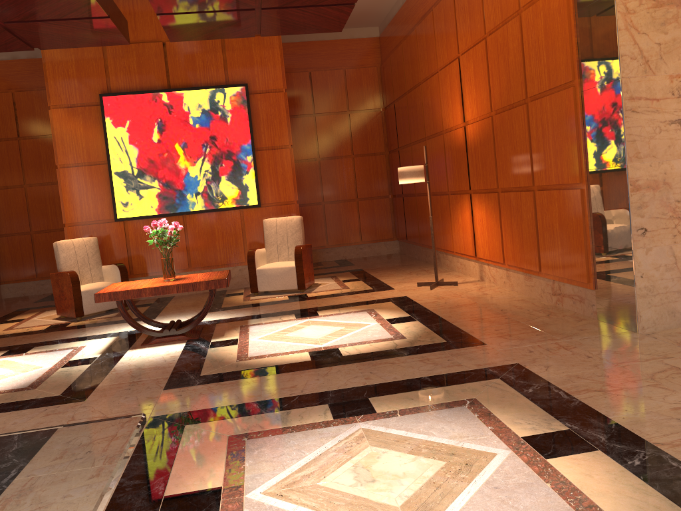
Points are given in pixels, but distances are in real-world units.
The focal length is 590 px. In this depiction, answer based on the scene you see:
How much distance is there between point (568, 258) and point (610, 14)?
75.7 inches

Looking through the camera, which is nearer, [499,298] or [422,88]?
[499,298]

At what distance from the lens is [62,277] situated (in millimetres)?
7135

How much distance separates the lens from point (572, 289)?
5.02 meters

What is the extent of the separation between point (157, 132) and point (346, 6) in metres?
3.19

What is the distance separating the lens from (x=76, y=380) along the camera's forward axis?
14.5ft

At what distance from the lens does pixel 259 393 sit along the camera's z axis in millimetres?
3691

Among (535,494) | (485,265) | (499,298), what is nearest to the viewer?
(535,494)

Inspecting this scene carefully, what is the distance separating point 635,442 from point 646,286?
6.33 feet

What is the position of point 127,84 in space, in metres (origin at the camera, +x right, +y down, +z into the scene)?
(-2.92, -2.01, 8.07)

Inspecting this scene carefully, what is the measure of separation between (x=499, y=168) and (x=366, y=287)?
2294mm

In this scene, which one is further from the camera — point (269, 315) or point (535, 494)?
point (269, 315)

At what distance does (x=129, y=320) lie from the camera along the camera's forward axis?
17.7 feet

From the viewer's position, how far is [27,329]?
268 inches

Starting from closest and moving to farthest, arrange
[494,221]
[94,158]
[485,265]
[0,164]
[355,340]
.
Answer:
[355,340]
[494,221]
[485,265]
[94,158]
[0,164]

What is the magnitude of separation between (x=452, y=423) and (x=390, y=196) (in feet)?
26.8

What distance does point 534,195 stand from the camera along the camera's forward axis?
544cm

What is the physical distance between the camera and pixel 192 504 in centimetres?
239

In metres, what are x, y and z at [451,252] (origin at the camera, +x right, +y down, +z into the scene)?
(1.50, 0.28, 8.00)

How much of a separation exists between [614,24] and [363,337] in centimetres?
297

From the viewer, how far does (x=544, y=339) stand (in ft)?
14.0

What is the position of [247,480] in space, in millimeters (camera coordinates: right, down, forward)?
(-404, 1074, 2551)

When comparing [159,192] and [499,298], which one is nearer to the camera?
[499,298]
